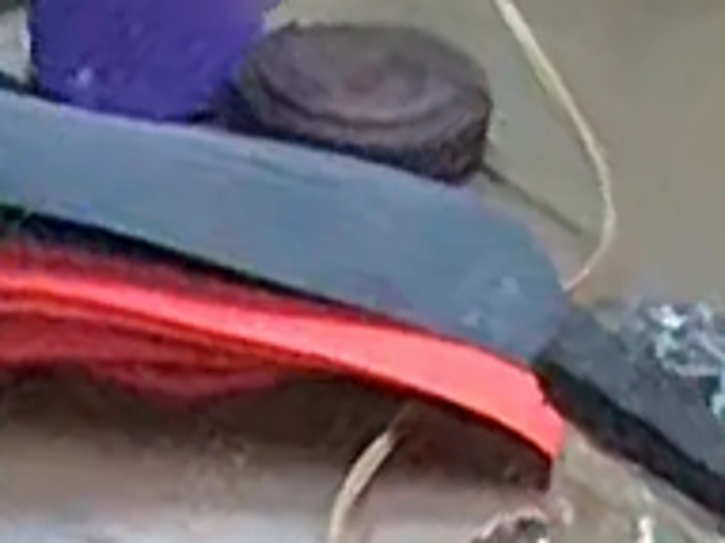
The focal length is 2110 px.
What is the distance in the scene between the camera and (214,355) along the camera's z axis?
0.60 metres

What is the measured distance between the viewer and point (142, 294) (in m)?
0.60

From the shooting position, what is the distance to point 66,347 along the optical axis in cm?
60.4

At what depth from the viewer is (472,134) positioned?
76.3 centimetres

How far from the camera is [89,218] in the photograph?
0.61 m

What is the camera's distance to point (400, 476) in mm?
612

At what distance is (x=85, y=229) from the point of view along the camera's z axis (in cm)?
60.8

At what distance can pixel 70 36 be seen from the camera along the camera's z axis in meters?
0.79

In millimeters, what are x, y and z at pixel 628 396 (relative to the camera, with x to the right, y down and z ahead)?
(56, 26, 441)

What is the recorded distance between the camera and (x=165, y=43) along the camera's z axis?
789 millimetres
